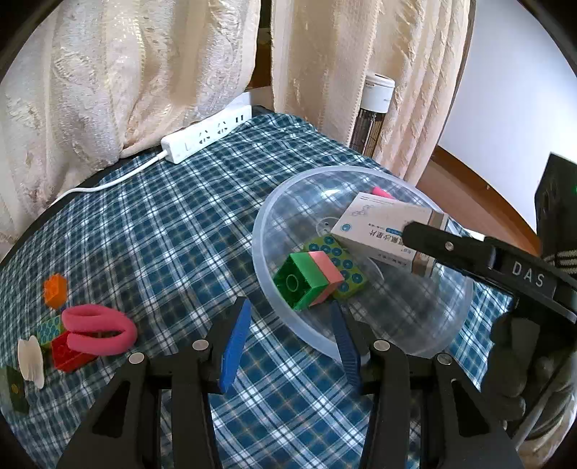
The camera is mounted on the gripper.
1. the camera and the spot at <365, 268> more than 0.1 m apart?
yes
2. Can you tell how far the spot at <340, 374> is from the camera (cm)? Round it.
roughly 15 cm
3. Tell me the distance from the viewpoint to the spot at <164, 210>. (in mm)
roughly 242 mm
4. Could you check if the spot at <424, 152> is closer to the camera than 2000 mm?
yes
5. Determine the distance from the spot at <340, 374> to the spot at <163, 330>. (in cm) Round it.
roughly 15 cm
